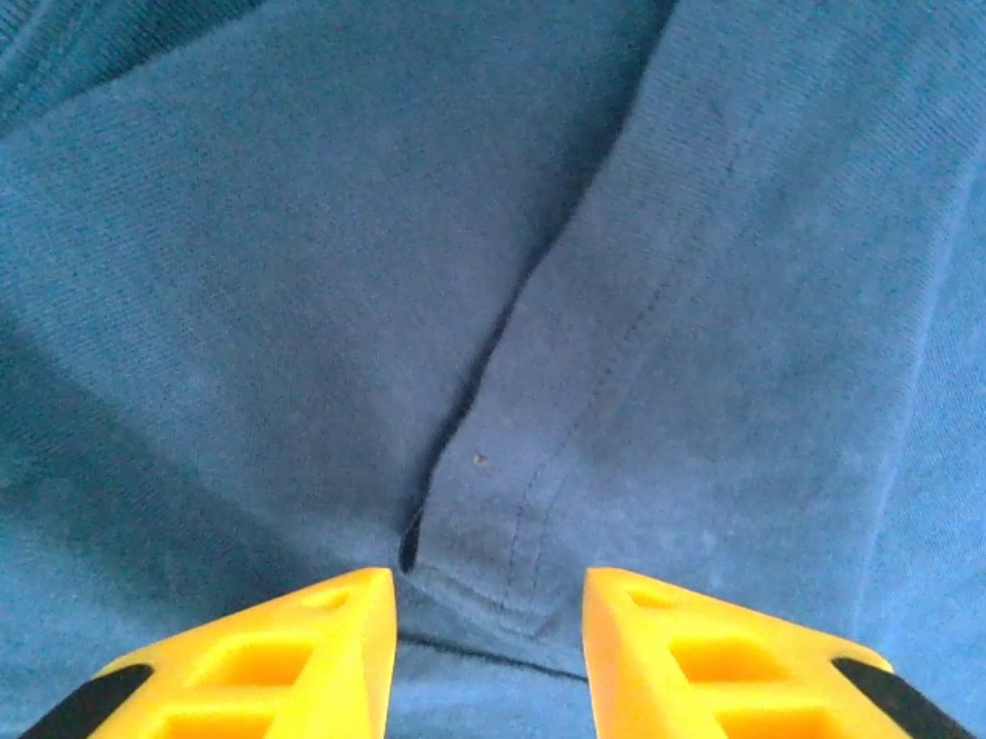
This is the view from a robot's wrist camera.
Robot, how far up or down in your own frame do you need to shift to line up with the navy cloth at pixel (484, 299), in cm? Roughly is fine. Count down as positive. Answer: -4
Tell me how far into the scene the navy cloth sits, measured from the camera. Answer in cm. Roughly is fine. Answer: 9
